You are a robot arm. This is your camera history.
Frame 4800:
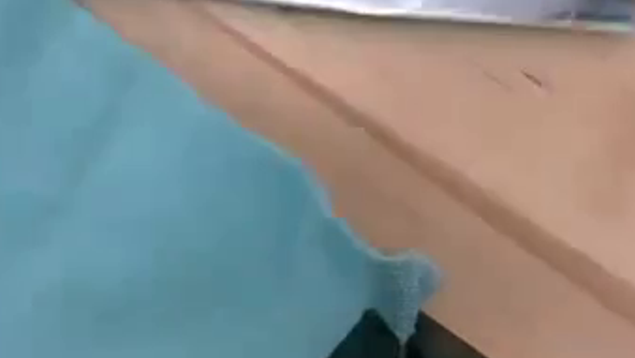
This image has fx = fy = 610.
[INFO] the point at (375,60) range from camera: 159 mm
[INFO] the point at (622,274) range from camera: 160 mm
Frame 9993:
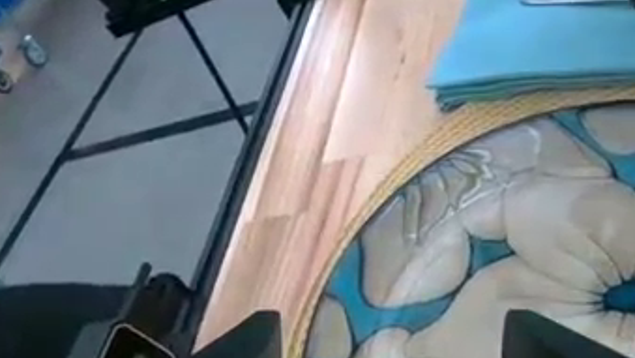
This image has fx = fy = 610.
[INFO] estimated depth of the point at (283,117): 433 mm
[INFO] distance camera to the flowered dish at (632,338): 207 mm
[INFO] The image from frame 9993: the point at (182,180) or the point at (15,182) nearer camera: the point at (182,180)
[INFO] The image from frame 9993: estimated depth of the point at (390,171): 337 mm
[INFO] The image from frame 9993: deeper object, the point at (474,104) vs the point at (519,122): the point at (474,104)
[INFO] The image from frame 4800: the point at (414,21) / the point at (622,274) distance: 88 mm
